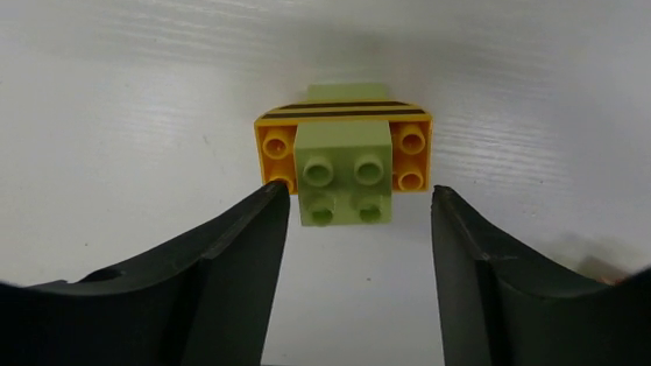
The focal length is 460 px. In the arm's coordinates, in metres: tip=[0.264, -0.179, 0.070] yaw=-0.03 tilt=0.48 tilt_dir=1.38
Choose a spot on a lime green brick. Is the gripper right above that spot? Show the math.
Lime green brick: pixel (341, 171)
Where the gripper would land: (353, 190)
Gap right in the picture ≈ -0.004 m
Gap up in the picture ≈ 0.007 m
Picture right, in the arm's axes = (cos(yaw), sin(yaw)) = (cos(-0.03), sin(-0.03)) = (1.000, -0.030)
Picture up, in the arm's axes = (-sin(yaw), cos(yaw)) = (0.030, 1.000)
Move = gap right × picture right + gap up × picture up = -0.004 × (1.000, -0.030) + 0.007 × (0.030, 1.000) = (-0.004, 0.007) m
Goal = tip + move = (0.264, -0.179) + (-0.004, 0.007) = (0.260, -0.172) m
Length of the move = √((-0.004)² + 0.007²) = 0.008 m
Lined up (within 0.02 m)? 0.008 < 0.02, so yes
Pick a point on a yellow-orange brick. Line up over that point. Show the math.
Yellow-orange brick: pixel (277, 156)
Where the gripper would land: (353, 190)
Gap right in the picture ≈ -0.026 m
Gap up in the picture ≈ 0.006 m
Picture right, in the arm's axes = (cos(yaw), sin(yaw)) = (cos(-0.03), sin(-0.03)) = (1.000, -0.030)
Picture up, in the arm's axes = (-sin(yaw), cos(yaw)) = (0.030, 1.000)
Move = gap right × picture right + gap up × picture up = -0.026 × (1.000, -0.030) + 0.006 × (0.030, 1.000) = (-0.026, 0.007) m
Goal = tip + move = (0.264, -0.179) + (-0.026, 0.007) = (0.238, -0.172) m
Length of the move = √((-0.026)² + 0.007²) = 0.027 m
Lined up to begin with (within 0.02 m)? 0.027 ≥ 0.02, so no
